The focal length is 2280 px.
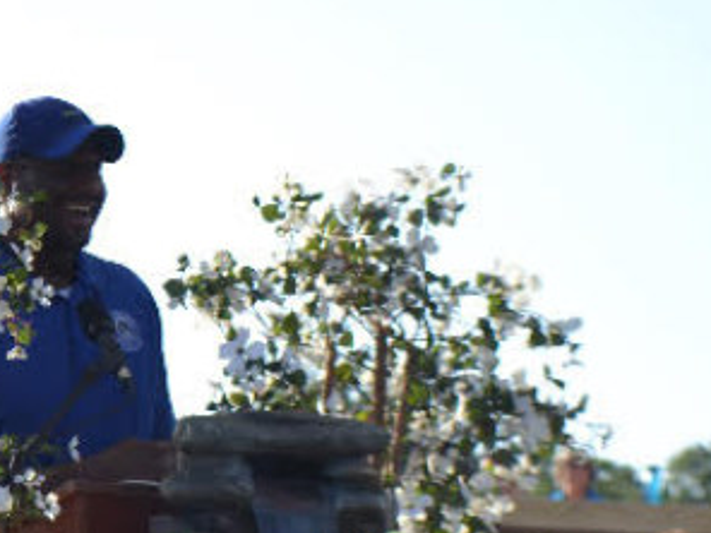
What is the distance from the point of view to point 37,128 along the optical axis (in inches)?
186

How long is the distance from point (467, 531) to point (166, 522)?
2821 mm

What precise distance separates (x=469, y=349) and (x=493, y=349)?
0.27 ft

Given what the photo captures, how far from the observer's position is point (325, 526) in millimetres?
4375

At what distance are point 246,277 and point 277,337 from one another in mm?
210

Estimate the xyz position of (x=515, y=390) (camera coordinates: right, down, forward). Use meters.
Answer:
(0.49, 0.38, 7.10)

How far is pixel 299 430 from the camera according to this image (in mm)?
4362

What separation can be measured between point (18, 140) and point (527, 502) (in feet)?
32.2

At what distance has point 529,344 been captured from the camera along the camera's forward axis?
7.16 meters

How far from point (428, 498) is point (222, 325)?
0.83 meters

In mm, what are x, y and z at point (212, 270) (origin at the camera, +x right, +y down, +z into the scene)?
(-441, 11, 7037)

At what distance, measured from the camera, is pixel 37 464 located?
448cm

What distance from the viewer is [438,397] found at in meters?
7.09

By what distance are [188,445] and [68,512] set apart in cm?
26

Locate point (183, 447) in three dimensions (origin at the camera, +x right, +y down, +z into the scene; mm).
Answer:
(-324, 343, 4294)

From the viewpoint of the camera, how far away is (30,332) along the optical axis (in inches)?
171

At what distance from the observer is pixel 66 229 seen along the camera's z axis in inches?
188

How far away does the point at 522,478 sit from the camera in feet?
23.7
